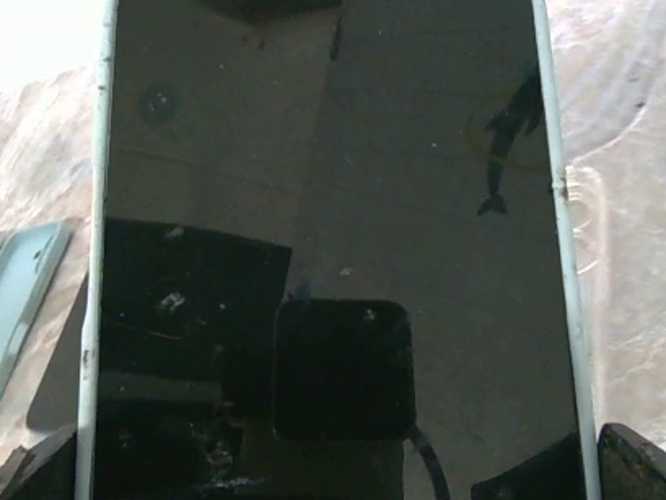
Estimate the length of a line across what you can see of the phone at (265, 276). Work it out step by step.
Physical size ~ 7.2 cm
Edges: (90, 276), (575, 276)
Apparent size = 575 - 90 = 485 px
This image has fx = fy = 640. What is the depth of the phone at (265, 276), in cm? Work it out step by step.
Distance = focal length * physical size / apparent size = 640 * 7.2 / 485 = 9.5 cm
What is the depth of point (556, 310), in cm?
9.5
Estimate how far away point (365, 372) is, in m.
0.091
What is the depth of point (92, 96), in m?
0.616
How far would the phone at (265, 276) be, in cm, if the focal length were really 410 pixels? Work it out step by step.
Distance = focal length * physical size / apparent size = 410 * 7.2 / 485 = 6.1 cm
